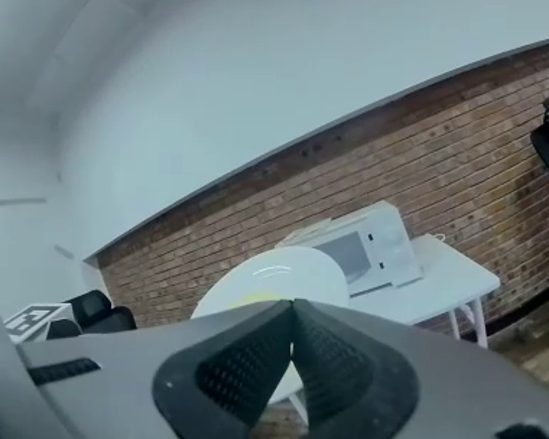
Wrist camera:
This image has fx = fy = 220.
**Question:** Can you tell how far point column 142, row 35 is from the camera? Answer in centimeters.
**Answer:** 119.4

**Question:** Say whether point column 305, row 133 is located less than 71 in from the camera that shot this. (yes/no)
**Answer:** Yes.

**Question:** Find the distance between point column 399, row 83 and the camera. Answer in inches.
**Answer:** 30.1

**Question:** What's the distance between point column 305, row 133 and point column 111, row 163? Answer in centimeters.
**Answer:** 146.4

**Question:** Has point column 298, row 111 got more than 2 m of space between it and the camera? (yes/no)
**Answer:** No.

